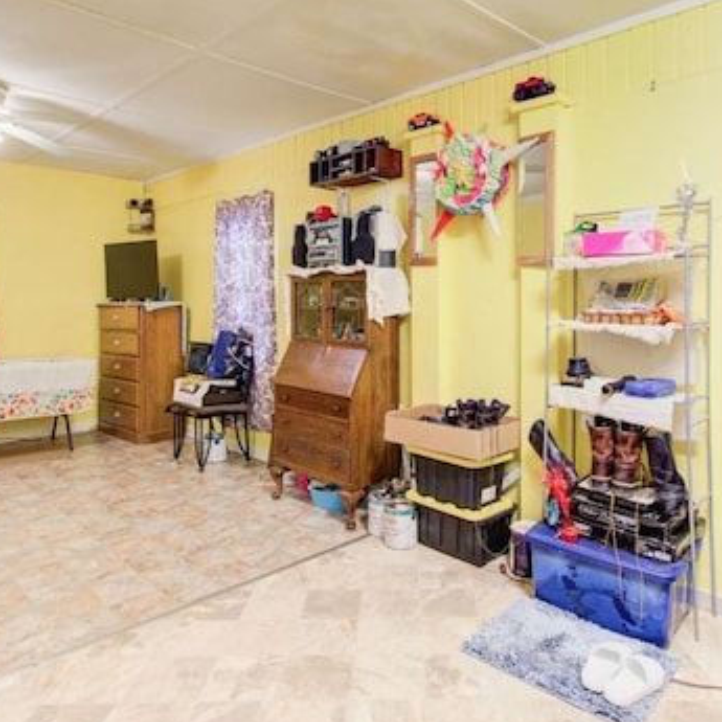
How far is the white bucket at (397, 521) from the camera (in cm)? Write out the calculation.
Edges: (399, 499), (399, 550)
True size ≈ 25.8 cm
Size in pixels = 550 - 499 = 51 px
Focal length ≈ 610 px
Distance from the camera = focal length × true size / size in pixels = 610 × 25.8 / 51 = 308.6 cm
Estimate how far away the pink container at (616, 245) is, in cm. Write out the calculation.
Edges: (579, 245), (664, 239)
True size ≈ 34.0 cm
Size in pixels = √((664 - 579)² + (245 - 239)²) = 85 px
Distance from the camera = focal length × true size / size in pixels = 610 × 34.0 / 85 = 244.0 cm
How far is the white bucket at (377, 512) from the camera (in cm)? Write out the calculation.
Edges: (378, 486), (372, 536)
True size ≈ 26.6 cm
Size in pixels = √((378 - 372)² + (536 - 486)²) = 50 px
Distance from the camera = focal length × true size / size in pixels = 610 × 26.6 / 50 = 324.5 cm
